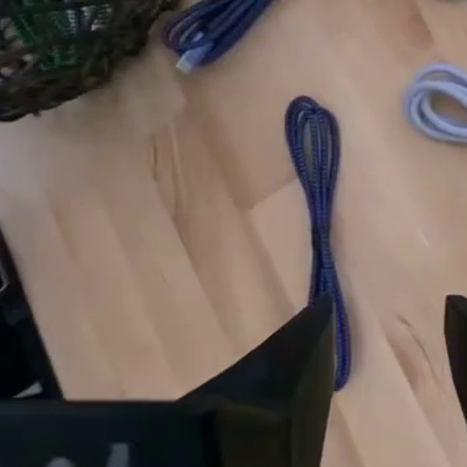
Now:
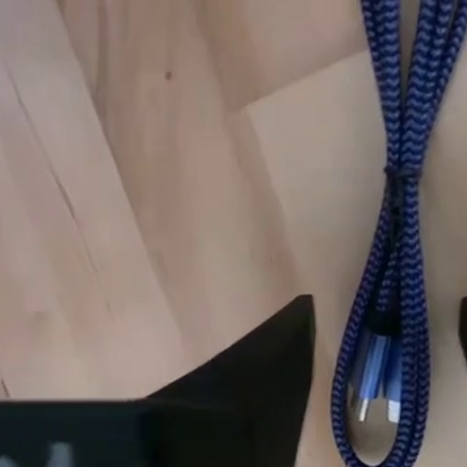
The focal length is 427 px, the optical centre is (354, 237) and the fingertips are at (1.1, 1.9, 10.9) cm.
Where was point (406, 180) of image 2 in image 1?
[319, 230]
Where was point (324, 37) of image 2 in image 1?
[279, 174]
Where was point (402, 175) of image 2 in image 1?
[320, 229]
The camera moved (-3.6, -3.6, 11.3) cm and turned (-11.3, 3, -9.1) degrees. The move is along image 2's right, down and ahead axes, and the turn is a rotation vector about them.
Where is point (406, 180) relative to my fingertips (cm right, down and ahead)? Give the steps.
Same point in image 1: (319, 230)
Lens distortion: small
With the camera's turn undone = (319, 230) rotated by (11.3, -3, 9.1) degrees = (304, 137)
Disparity in x = 304 - 406 = -102 px
Pixels from centre = 304 - 354 = -50 px
Depth = (focal length * move right - pixels from centre * move ahead) / disparity = (427 * (-3.6) - (-50) * 11.3) / (-102) = (-1537.2 - (-565)) / (-102) = -972.2 / (-102) = 9.5 cm
Right of the camera = (x - centre x) * depth / focal length = (406 - 354) * 9.5 / 427 = 1.2 cm
Down from the camera = (y - centre y) * depth / focal length = (180 - 237) * 9.5 / 427 = -1.3 cm
From the fingertips = (right, down, depth) - fingertips = (1.2, -1.3, 9.5) - (1.1, 1.9, 10.9) = (0.1, -3.2, -1.4) cm
Would closing now pinch that exact spot? no
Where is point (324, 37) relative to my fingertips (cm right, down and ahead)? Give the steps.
Same point in image 1: (279, 174)
Lens distortion: small
With the camera's turn undone = (279, 174) rotated by (11.3, -3, 9.1) degrees = (270, 69)
Disparity in x = 270 - 324 = -54 px
Pixels from centre = 270 - 354 = -84 px
Depth = (focal length * move right - pixels from centre * move ahead) / disparity = (427 * (-3.6) - (-84) * 11.3) / (-54) = (-1537.2 - (-949.2)) / (-54) = -588 / (-54) = 10.9 cm
Right of the camera = (x - centre x) * depth / focal length = (324 - 354) * 10.9 / 427 = -0.8 cm
Down from the camera = (y - centre y) * depth / focal length = (37 - 237) * 10.9 / 427 = -5.1 cm
From the fingertips = (right, down, depth) - fingertips = (-0.8, -5.1, 10.9) - (1.1, 1.9, 10.9) = (-1.9, -7.0, 0.0) cm
Would closing now pinch that exact spot? no
